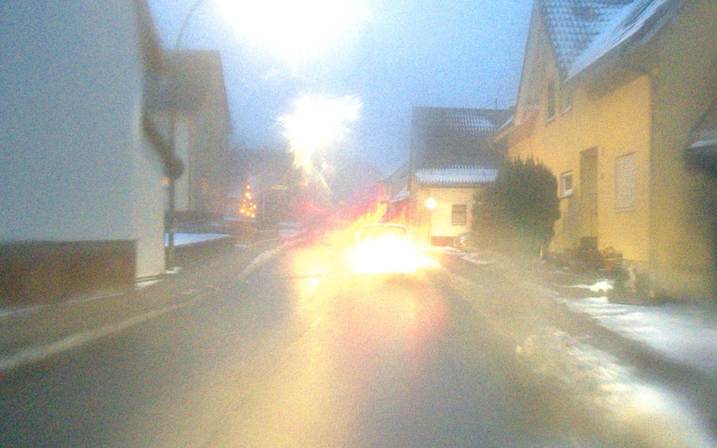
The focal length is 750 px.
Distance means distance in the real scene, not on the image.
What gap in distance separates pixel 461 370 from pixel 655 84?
28.9ft

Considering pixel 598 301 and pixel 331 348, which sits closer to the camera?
pixel 331 348

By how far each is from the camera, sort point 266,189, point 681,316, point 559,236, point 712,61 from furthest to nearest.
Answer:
point 266,189, point 559,236, point 712,61, point 681,316

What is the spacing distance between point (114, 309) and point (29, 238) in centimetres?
162

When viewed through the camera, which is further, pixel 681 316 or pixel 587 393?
pixel 681 316

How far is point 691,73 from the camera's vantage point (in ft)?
46.1

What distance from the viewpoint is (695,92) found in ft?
46.2

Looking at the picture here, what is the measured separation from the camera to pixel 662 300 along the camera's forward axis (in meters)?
14.0

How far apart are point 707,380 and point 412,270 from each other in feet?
34.1

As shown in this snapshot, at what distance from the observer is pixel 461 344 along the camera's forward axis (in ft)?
30.3

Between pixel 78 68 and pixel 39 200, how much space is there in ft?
7.51

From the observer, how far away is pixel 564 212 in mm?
20862

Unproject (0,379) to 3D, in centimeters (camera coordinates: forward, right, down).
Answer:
(768, -353, 146)

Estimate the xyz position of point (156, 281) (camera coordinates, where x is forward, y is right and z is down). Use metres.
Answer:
(16.70, -4.39, 1.20)

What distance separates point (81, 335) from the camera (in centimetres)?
975

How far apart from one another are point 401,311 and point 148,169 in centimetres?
633

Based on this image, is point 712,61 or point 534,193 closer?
point 712,61

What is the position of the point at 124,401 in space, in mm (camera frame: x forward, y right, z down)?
(6527, -1978, 1436)

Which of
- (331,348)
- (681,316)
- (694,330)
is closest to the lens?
(331,348)

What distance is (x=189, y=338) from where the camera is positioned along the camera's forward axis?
394 inches

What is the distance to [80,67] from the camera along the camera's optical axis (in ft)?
41.8

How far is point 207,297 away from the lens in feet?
50.1

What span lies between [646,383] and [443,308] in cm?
3086
